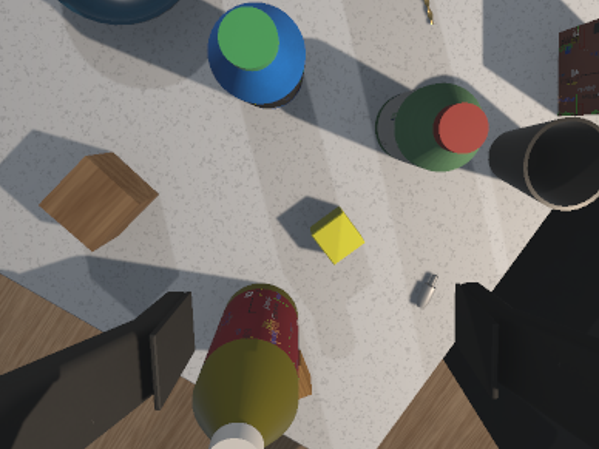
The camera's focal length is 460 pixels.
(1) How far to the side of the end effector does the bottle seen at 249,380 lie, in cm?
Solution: Left by 4.4 cm
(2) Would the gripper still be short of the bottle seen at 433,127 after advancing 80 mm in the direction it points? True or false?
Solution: True
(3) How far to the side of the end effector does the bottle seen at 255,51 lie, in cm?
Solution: Left by 3.4 cm
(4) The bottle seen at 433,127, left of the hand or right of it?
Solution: Right
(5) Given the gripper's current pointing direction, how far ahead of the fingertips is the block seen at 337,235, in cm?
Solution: 24.6 cm
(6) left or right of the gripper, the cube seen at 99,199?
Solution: Left
